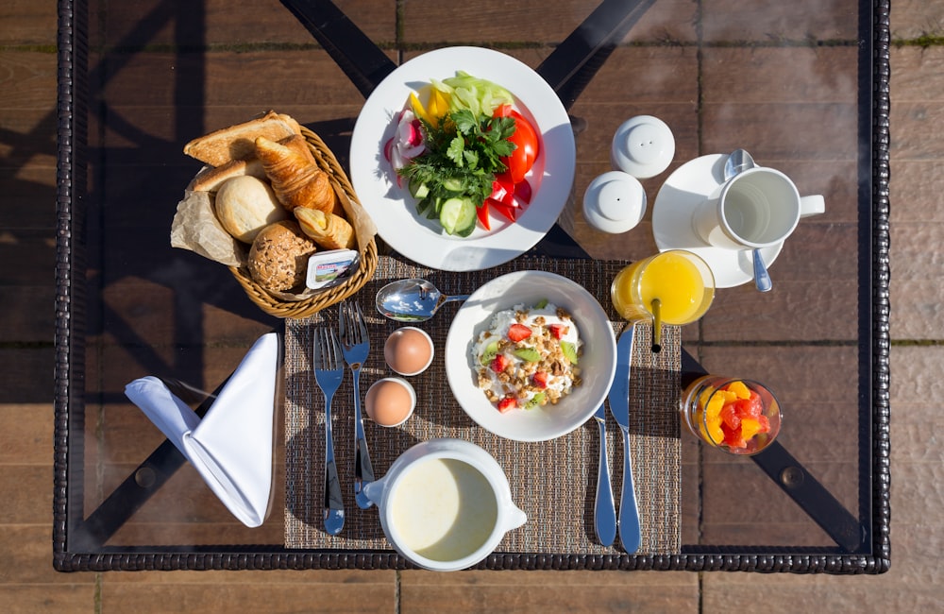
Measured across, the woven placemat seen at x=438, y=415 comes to 0.429m.
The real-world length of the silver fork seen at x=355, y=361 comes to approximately 0.225m.
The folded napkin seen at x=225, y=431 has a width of 0.143m.
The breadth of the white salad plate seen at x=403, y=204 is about 0.238m.
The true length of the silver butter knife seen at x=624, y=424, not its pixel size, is 0.246m.
